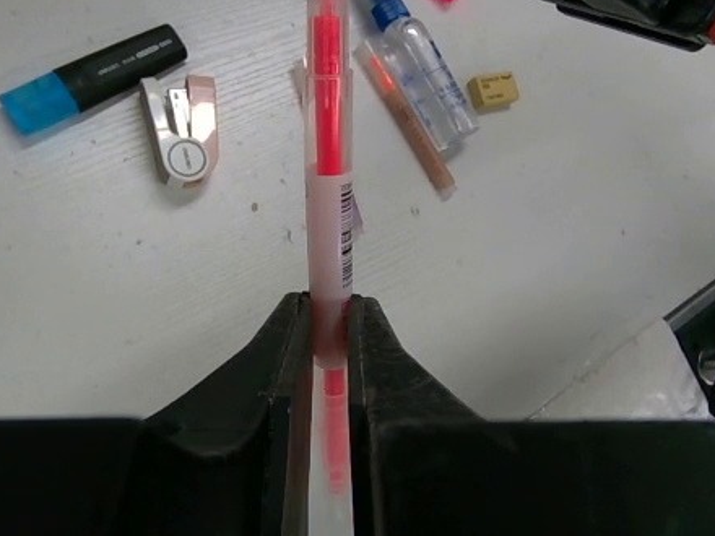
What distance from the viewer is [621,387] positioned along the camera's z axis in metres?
0.466

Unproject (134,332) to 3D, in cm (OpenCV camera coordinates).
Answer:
(-12.4, 3.5, 35.4)

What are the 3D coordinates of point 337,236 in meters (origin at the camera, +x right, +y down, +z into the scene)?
(-0.004, -0.007, 0.133)

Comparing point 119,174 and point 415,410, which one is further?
point 119,174

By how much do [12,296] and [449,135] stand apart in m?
0.279

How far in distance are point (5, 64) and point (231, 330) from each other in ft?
0.638

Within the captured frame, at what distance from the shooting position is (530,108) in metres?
0.471

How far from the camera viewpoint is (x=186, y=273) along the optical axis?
36.8 cm

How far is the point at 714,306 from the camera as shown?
19.82 inches

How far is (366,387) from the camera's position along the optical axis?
90mm

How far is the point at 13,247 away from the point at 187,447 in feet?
1.125

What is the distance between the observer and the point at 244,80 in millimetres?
394

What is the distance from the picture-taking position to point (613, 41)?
512 millimetres

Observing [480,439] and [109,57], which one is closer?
[480,439]

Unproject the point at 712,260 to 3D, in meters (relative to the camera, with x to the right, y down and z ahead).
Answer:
(0.293, -0.006, 0.519)

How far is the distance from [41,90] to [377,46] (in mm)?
211

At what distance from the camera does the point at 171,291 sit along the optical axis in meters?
0.363

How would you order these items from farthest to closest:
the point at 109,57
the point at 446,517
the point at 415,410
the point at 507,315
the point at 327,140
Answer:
the point at 507,315 → the point at 109,57 → the point at 327,140 → the point at 415,410 → the point at 446,517

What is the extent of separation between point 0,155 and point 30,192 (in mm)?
25

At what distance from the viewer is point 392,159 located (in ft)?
1.393

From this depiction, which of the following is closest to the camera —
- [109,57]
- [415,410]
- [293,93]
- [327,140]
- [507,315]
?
[415,410]

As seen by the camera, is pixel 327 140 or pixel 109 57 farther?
pixel 109 57
